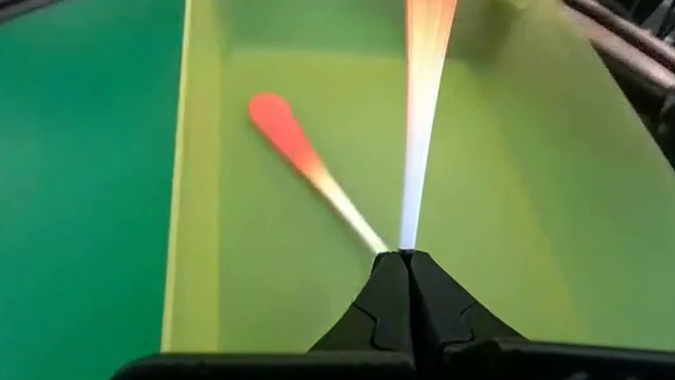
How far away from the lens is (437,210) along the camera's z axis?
20.5 cm

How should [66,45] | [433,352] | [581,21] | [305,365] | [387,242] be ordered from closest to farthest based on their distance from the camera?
1. [305,365]
2. [433,352]
3. [387,242]
4. [66,45]
5. [581,21]

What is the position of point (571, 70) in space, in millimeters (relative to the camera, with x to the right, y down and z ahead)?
(115, -59, 194)

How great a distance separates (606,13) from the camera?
32.9 cm

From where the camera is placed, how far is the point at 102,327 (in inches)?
6.05

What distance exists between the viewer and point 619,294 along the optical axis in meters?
0.162

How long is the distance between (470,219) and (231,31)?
0.541ft

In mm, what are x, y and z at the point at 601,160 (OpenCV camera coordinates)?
(119, -13, 176)

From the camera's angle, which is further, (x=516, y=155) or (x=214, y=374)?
(x=516, y=155)

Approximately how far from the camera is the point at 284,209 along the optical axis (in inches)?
7.51

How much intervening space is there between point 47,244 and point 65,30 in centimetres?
13.9

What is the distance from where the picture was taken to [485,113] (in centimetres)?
24.6

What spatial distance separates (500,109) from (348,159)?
3.92 inches

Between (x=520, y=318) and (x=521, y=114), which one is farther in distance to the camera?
(x=521, y=114)

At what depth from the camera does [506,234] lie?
20.4 centimetres

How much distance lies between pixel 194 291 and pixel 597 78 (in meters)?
0.196

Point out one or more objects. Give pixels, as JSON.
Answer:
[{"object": "yellow bin", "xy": [202, 165]}]

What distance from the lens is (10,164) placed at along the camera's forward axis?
18.7cm
